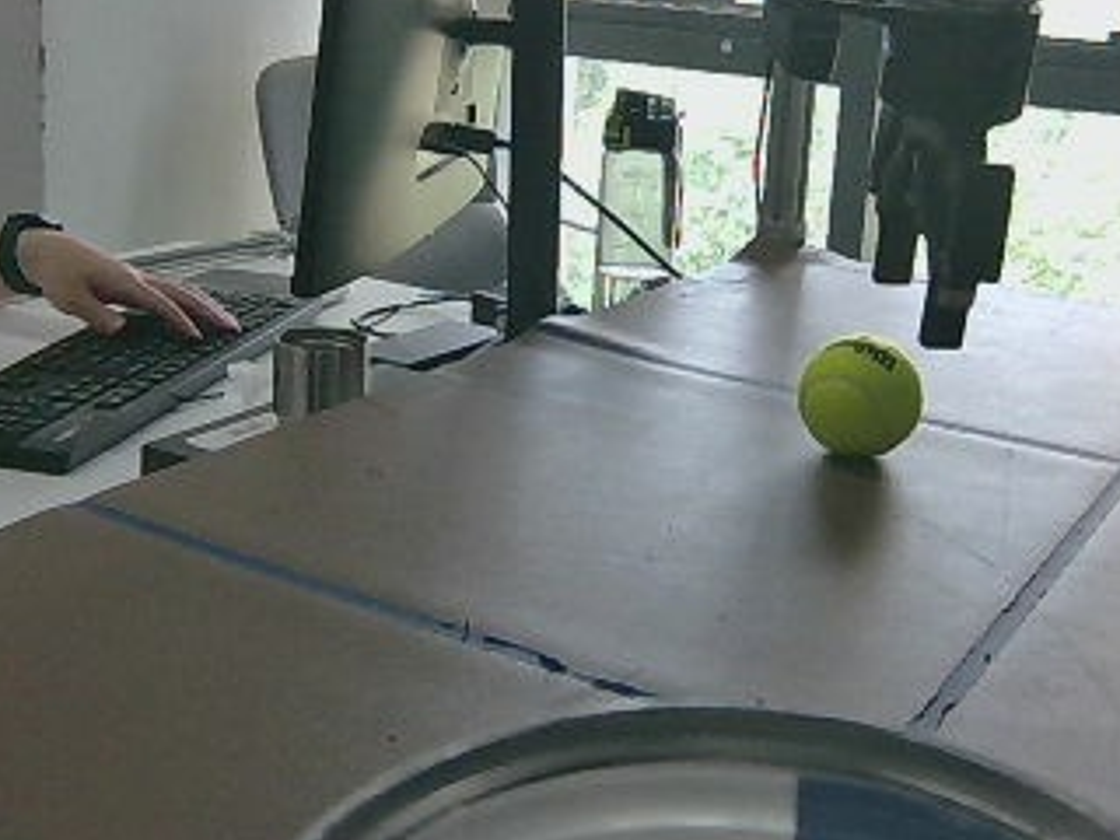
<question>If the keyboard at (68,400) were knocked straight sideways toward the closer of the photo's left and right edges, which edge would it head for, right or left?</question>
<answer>Left</answer>
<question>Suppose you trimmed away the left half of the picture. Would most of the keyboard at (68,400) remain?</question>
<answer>No</answer>
